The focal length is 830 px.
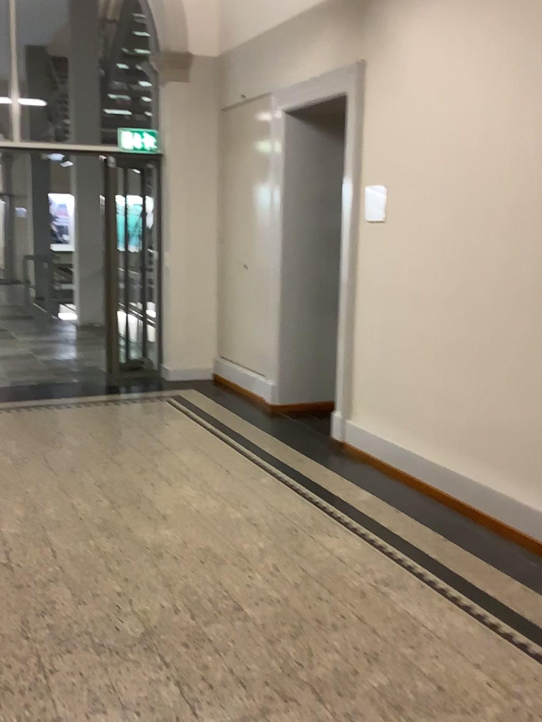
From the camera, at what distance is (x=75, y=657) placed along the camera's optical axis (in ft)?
9.54

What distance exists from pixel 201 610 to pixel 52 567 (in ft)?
2.54

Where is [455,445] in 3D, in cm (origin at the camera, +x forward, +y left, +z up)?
(460, -100, -46)

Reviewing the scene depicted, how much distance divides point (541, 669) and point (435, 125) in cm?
288

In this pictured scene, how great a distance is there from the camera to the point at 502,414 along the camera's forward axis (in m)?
4.21

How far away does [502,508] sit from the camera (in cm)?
423

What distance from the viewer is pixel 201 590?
3.48 metres

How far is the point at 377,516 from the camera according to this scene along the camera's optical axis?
4.41 m

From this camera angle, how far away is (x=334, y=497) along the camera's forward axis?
15.4 ft

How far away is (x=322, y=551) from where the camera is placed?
393 cm

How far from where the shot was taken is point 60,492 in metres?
4.62

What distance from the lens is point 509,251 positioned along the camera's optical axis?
4.09 metres

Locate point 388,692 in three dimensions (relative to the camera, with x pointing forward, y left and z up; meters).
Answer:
(2.77, -0.39, -1.09)

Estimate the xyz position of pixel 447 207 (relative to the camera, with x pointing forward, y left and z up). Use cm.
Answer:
(454, -95, 83)
